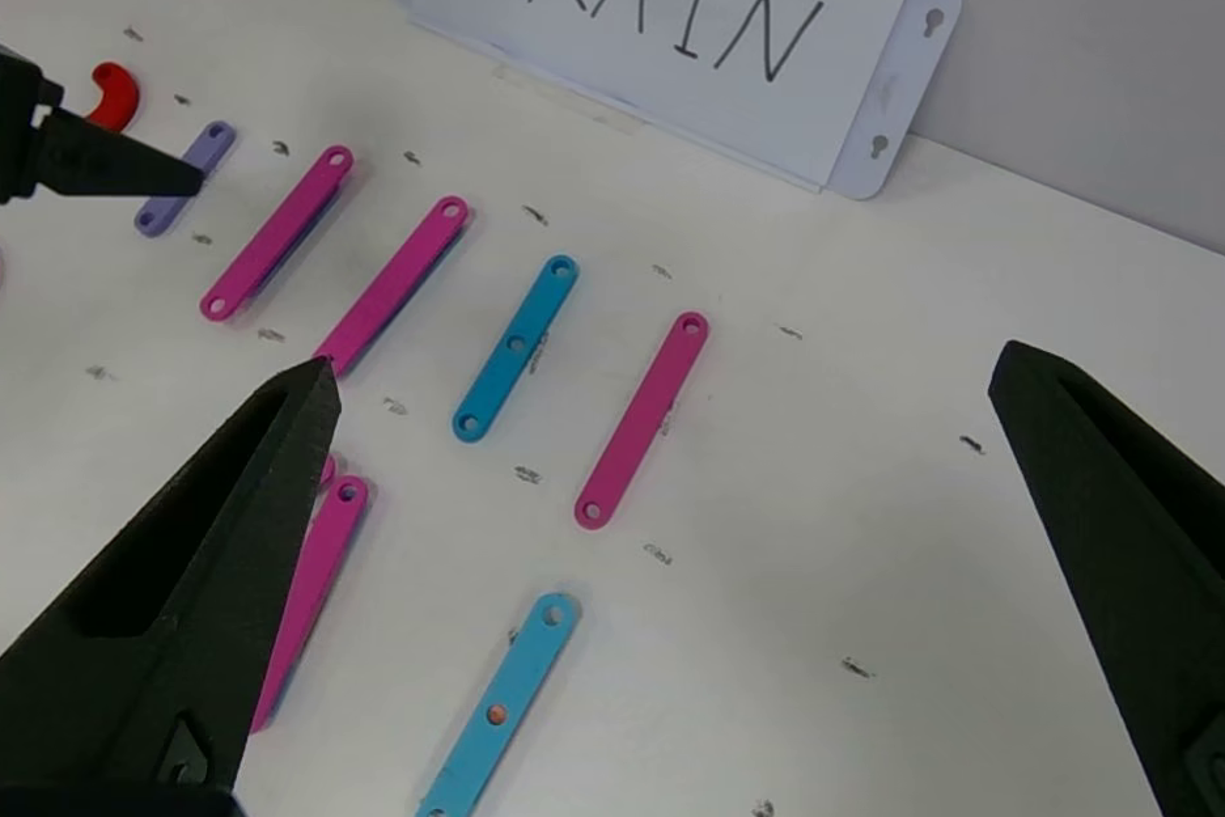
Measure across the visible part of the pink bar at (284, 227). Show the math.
Actual size ≈ 12.9 cm
Edge pixels: (210, 318), (348, 149)
Size in the image = √((348 − 210)² + (318 − 149)²) = 218 px
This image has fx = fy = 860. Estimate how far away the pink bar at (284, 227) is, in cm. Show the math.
Distance = focal length × actual size / size in the image = 860 × 12.9 / 218 = 50.9 cm
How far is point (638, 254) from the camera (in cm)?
48.0
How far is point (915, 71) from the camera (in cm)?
43.0
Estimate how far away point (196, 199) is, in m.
0.518
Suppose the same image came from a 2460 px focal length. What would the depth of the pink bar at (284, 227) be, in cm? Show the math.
Distance = focal length × actual size / size in the image = 2460 × 12.9 / 218 = 145.6 cm
